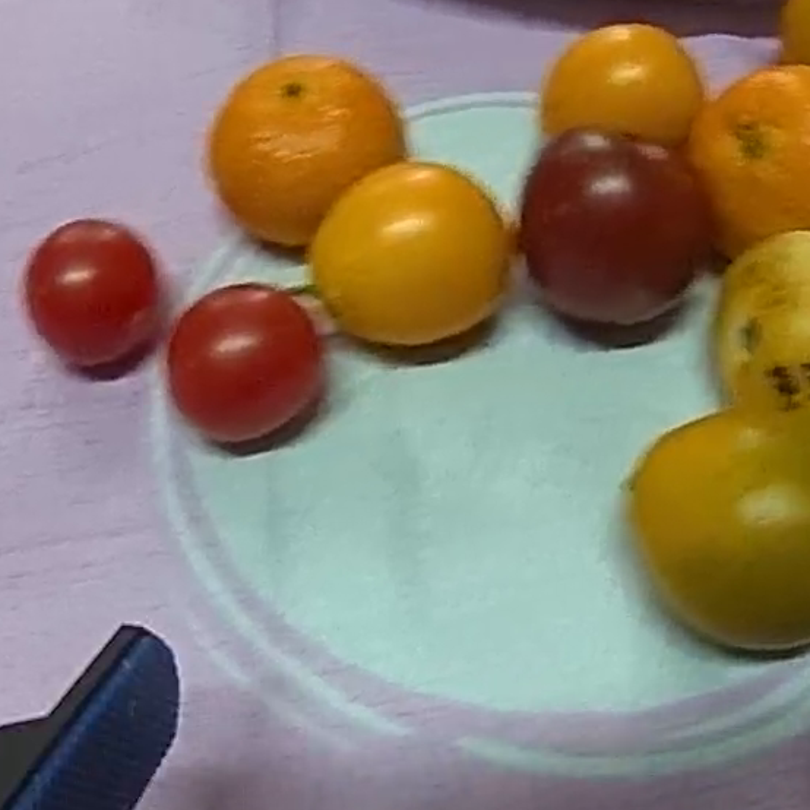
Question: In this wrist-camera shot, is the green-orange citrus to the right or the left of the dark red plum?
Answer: right

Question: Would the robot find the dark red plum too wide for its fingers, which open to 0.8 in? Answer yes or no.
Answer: yes

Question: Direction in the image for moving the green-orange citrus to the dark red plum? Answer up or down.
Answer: up

